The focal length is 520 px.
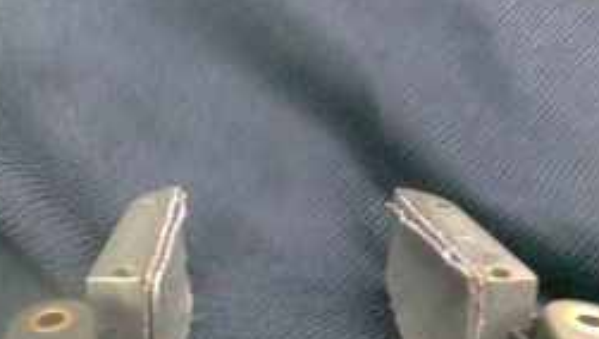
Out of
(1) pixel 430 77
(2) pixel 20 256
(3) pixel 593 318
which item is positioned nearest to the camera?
(3) pixel 593 318

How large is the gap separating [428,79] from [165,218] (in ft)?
0.247

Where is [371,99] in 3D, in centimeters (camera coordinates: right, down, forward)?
(1.8, -1.8, 13.7)

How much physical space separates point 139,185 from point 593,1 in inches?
5.32

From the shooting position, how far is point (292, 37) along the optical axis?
13.7 centimetres

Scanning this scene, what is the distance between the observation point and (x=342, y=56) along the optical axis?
13.3 cm

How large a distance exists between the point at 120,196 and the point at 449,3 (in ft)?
0.323

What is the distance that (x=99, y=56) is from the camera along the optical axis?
13.7 cm

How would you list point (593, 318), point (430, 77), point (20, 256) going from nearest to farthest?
point (593, 318) → point (20, 256) → point (430, 77)

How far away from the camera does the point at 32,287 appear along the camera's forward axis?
0.100 m

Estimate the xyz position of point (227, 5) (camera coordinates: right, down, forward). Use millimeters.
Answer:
(-20, -45, 143)

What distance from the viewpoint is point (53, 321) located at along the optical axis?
0.064m

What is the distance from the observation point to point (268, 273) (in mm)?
104

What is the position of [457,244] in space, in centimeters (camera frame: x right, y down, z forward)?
(2.3, 1.1, 8.0)

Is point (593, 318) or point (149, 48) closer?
point (593, 318)

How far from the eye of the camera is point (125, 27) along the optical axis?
144mm

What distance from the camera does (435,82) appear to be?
0.425 feet

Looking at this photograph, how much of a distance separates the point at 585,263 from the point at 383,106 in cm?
5.3

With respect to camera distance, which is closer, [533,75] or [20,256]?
[20,256]

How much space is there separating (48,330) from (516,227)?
91 mm

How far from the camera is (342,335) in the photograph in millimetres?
95

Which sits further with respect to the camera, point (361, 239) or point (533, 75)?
point (533, 75)
